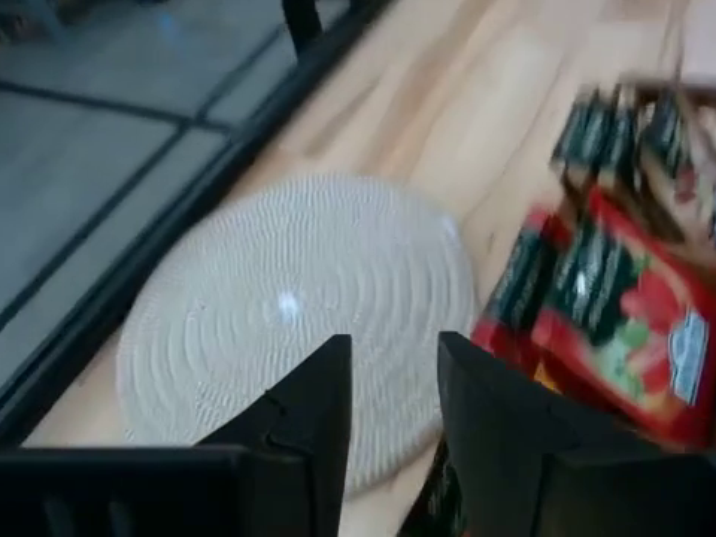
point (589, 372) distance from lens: 0.148 meters.
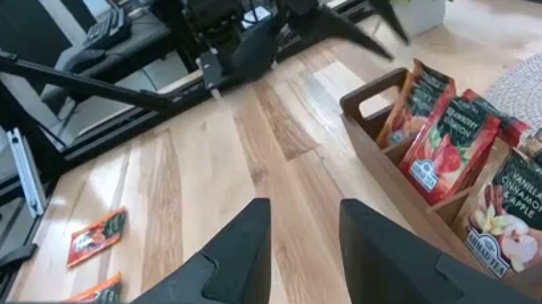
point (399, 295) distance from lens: 0.071 meters.
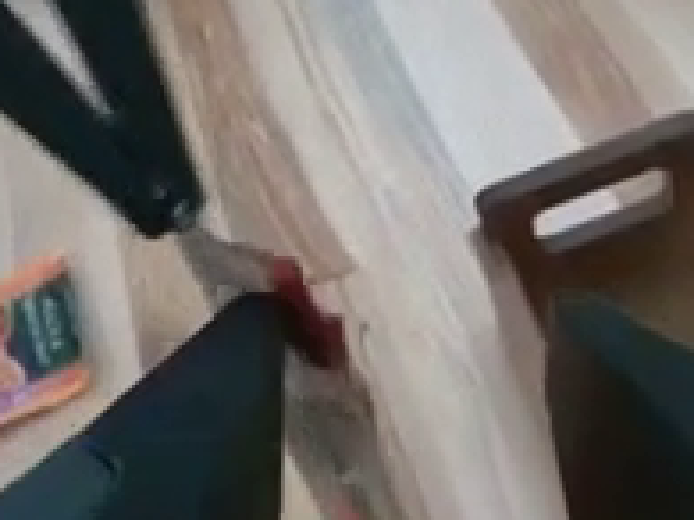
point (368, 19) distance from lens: 0.485 meters.
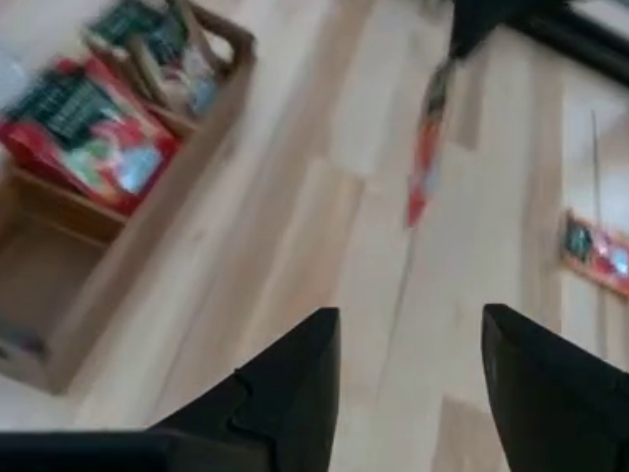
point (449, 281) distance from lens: 0.387 meters.
